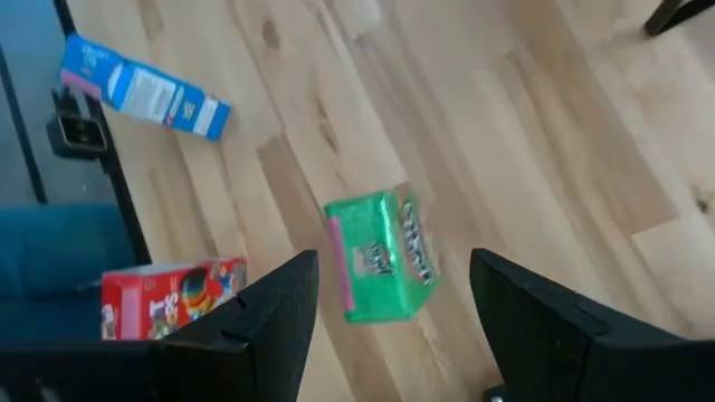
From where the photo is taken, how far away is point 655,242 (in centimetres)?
26.0

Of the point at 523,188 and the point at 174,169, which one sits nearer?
the point at 523,188

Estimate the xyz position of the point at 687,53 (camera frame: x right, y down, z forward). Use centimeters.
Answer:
(22.9, -10.6, 25.6)

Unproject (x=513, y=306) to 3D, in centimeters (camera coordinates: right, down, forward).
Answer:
(3.3, 2.3, 8.0)

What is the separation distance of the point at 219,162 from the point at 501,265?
0.36 m

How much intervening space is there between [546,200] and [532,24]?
5.63 inches

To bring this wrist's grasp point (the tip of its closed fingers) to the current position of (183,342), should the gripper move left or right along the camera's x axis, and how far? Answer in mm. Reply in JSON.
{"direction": "left", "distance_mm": 38}

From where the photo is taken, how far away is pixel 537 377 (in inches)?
2.80

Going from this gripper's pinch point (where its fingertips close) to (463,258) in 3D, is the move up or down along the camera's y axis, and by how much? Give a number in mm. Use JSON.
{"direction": "down", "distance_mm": 29}

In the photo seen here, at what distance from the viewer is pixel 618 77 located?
27.0cm

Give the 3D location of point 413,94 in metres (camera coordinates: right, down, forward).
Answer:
(0.044, -0.096, 0.322)

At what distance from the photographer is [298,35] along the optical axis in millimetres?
363

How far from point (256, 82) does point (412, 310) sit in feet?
0.96

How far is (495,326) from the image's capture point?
8.9 centimetres

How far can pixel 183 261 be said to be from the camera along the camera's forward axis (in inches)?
16.11

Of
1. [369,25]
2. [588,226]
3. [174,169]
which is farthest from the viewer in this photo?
[174,169]

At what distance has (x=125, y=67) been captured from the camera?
0.905ft

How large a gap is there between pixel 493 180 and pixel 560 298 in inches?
9.45

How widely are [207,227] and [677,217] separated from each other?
42.2 centimetres

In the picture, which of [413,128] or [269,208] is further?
[269,208]

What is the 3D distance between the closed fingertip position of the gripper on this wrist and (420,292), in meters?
0.13

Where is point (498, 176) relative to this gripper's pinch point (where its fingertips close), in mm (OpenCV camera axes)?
(100, -39, 189)

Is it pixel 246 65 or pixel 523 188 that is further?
pixel 246 65

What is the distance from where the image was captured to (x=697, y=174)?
0.830 feet

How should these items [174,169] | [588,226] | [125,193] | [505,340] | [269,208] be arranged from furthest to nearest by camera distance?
1. [125,193]
2. [174,169]
3. [269,208]
4. [588,226]
5. [505,340]

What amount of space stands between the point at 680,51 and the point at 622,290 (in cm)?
17.7

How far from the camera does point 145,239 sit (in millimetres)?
430
